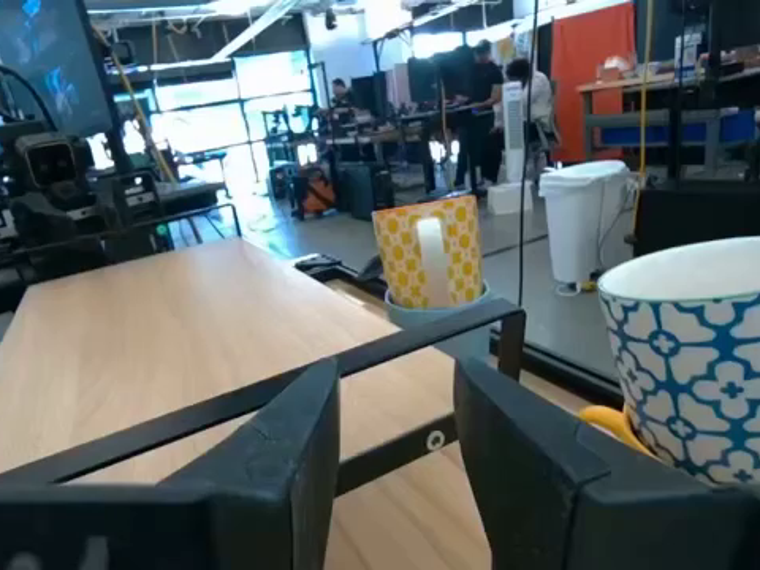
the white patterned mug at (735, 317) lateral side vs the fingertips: right
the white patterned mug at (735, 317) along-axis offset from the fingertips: 2.3 in
